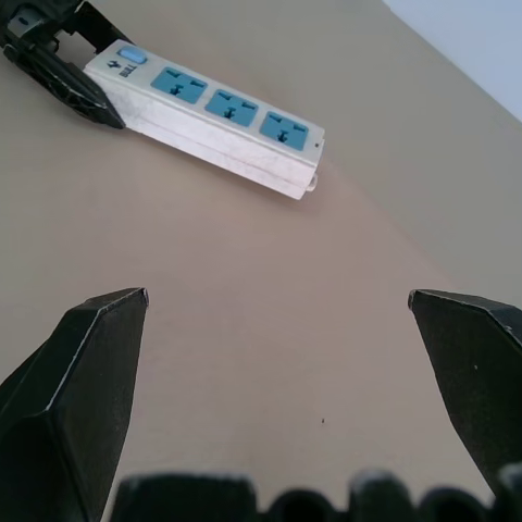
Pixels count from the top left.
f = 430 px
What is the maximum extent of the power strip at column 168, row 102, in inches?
7.1 inches
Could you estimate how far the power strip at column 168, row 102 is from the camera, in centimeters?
30.8 centimeters
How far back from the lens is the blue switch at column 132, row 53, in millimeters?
326 millimeters
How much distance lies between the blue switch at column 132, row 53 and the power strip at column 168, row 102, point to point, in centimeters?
5.7 centimeters
